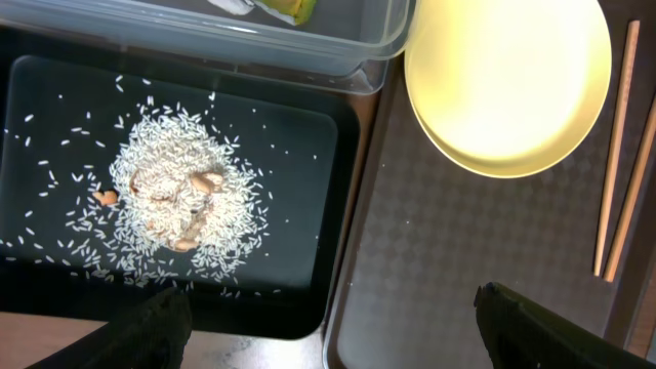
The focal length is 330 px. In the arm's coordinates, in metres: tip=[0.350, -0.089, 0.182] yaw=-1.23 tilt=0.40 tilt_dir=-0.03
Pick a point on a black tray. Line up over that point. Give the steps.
Black tray: pixel (51, 67)
Spot straight below the gripper: (294, 206)
Error right in the image: about -0.180 m
Error up in the image: about 0.107 m
Image right, in the arm's axes = (cos(yaw), sin(yaw)) = (cos(-1.23), sin(-1.23)) = (0.334, -0.942)
Image up, in the arm's axes = (-sin(yaw), cos(yaw)) = (0.942, 0.334)
Move = error right * image right + error up * image up = -0.180 * (0.334, -0.942) + 0.107 * (0.942, 0.334) = (0.041, 0.205) m
Goal = tip + move = (0.350, -0.089) + (0.041, 0.205) = (0.391, 0.116) m
Length of the move = sqrt(0.041^2 + 0.205^2) = 0.209 m
Lined up already (within 0.02 m)? 0.209 >= 0.02, so no
